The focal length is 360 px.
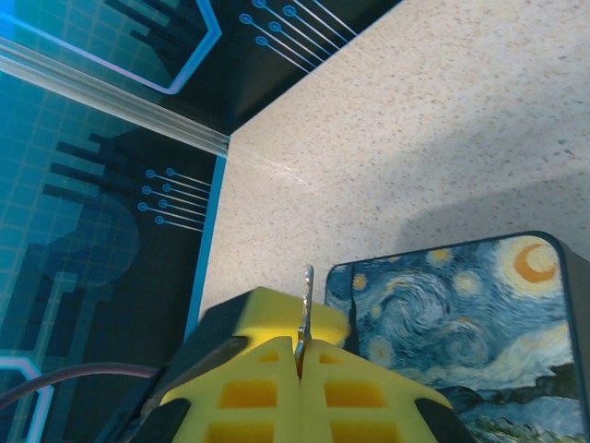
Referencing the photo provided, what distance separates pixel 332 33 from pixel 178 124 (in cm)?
41.0

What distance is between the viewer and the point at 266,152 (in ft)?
2.08

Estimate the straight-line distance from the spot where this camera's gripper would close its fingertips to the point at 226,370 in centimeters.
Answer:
2.5

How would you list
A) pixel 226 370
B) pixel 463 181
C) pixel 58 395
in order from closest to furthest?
pixel 226 370 < pixel 463 181 < pixel 58 395

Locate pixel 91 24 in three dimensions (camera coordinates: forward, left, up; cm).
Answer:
(56.2, 32.2, 31.6)

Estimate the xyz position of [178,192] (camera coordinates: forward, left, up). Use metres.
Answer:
(0.787, 0.258, 0.072)

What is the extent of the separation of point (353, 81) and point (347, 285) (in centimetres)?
31.1

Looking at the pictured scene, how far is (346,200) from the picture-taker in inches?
16.92

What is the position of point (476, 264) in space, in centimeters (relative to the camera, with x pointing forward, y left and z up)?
(20.6, -10.3, -2.3)

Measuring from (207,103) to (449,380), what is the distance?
0.68 meters

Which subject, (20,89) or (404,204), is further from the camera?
(20,89)

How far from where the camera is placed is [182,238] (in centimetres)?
77.6

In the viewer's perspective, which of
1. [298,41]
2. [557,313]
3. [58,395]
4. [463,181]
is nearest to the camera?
[557,313]

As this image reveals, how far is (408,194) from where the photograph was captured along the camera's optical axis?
356 mm

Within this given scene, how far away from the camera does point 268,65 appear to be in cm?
60.6

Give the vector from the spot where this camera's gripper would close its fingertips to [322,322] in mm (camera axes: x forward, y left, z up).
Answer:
(35, -8, 0)

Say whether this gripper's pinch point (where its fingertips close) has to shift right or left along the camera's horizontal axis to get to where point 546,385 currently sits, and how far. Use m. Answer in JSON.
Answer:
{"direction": "right", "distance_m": 0.115}

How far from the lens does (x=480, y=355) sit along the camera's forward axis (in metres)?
0.19

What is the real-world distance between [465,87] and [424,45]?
0.09 meters

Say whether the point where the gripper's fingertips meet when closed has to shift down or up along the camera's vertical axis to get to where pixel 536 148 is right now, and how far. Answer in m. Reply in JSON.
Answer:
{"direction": "up", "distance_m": 0.093}

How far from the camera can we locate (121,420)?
0.13 metres

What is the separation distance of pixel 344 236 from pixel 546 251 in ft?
0.81

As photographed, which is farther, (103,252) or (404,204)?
(103,252)

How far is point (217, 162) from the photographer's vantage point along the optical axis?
0.85m

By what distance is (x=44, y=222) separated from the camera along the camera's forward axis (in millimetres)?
632

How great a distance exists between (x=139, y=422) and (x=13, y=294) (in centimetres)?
62.7

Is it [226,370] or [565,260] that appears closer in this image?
[226,370]
